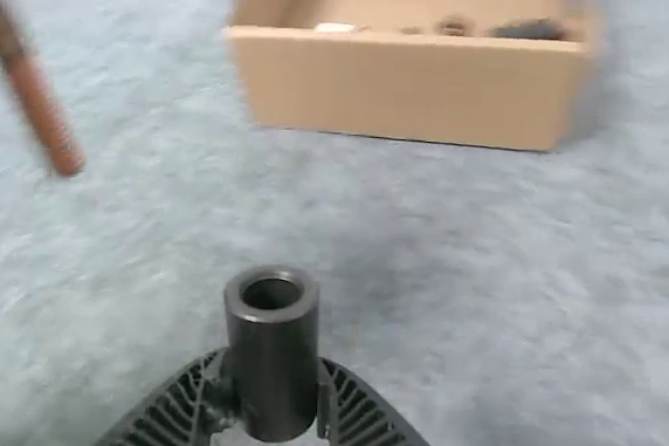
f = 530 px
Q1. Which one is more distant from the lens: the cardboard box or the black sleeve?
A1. the cardboard box

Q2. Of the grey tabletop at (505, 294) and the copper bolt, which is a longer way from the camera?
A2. the grey tabletop

